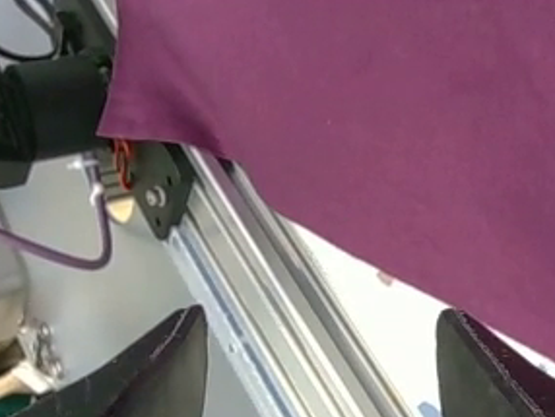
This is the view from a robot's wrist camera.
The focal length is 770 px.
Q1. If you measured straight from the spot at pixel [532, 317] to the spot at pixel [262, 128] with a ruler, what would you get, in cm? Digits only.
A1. 17.1

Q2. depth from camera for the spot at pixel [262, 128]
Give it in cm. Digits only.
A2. 37.6

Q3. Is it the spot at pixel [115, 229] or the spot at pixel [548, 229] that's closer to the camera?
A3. spot at pixel [548, 229]

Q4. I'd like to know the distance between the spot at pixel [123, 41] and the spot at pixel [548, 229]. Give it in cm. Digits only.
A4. 31.7

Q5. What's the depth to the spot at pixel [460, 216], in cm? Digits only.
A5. 27.3

